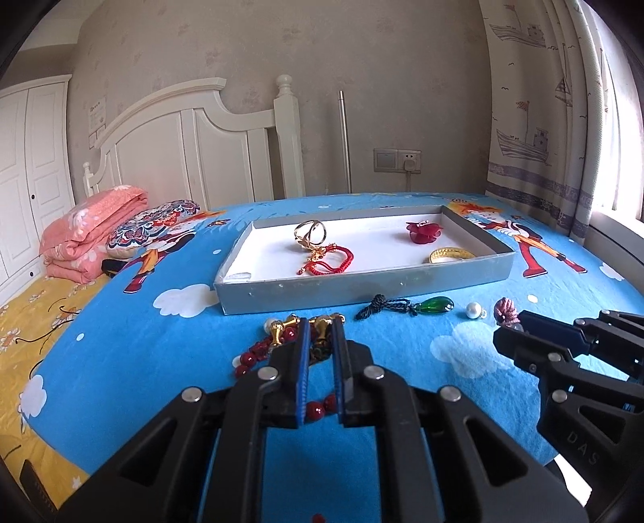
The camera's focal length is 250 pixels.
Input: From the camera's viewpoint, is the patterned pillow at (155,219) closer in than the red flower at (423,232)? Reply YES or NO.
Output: NO
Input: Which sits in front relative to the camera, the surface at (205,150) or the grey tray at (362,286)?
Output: The grey tray at (362,286)
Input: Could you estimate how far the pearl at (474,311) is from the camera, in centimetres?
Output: 16.8 cm
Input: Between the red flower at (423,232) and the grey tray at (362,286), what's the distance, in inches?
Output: 5.5 in
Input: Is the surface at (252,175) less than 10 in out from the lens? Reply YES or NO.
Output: NO
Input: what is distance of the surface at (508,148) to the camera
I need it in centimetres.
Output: 47.1 cm
